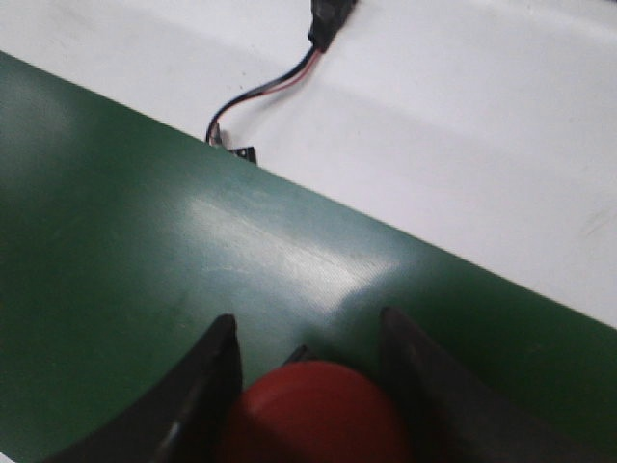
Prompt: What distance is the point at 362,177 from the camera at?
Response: around 25.7 cm

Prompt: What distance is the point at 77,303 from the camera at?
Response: around 19.6 cm

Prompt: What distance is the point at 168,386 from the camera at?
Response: around 8.2 cm

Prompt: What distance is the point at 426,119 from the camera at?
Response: around 26.0 cm

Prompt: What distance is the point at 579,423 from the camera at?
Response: around 15.9 cm

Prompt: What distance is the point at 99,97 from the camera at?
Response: around 21.3 cm

